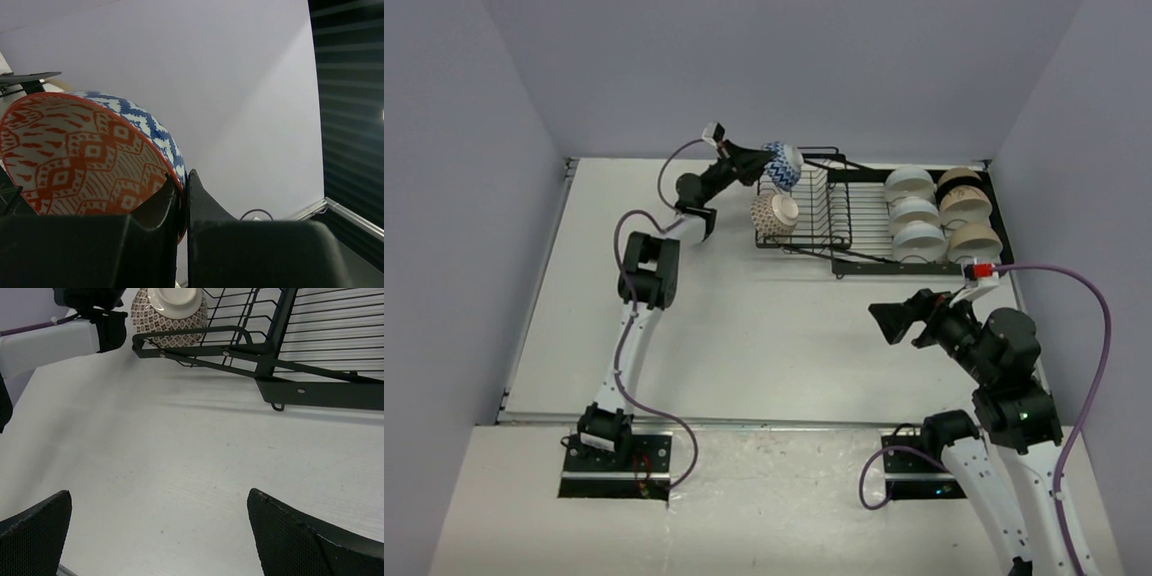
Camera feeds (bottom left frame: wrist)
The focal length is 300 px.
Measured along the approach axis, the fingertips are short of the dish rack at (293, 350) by 0.325 m.
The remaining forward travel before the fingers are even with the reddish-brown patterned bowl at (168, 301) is 0.311 m.
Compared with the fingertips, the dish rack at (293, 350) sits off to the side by 0.199 m to the right.
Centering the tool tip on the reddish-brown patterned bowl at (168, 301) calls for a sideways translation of 0.008 m to the right.
